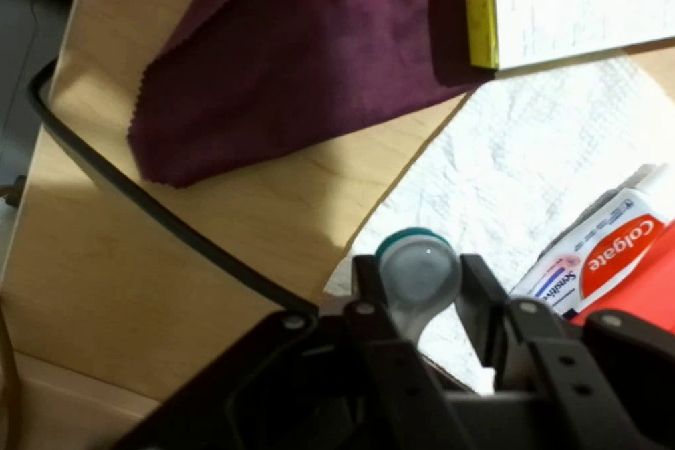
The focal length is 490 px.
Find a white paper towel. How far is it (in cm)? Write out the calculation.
Location: (557, 131)
Opposite edges: (504, 78), (542, 249)
Apparent size = √((542 - 504)² + (249 - 78)²) = 175 px
Actual size ≈ 9.1 cm
Depth = focal length · actual size / apparent size = 490 · 9.1 / 175 = 25.5 cm
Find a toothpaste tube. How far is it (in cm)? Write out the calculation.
Location: (589, 261)
Opposite edges: (582, 221), (626, 276)
Apparent size = √((626 - 582)² + (276 - 221)²) = 70 px
Actual size ≈ 3.8 cm
Depth = focal length · actual size / apparent size = 490 · 3.8 / 70 = 26.6 cm
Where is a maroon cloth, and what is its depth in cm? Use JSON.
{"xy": [277, 74], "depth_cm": 22.3}
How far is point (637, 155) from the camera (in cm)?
24.2
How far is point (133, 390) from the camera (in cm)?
28.7
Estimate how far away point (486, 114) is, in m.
0.232
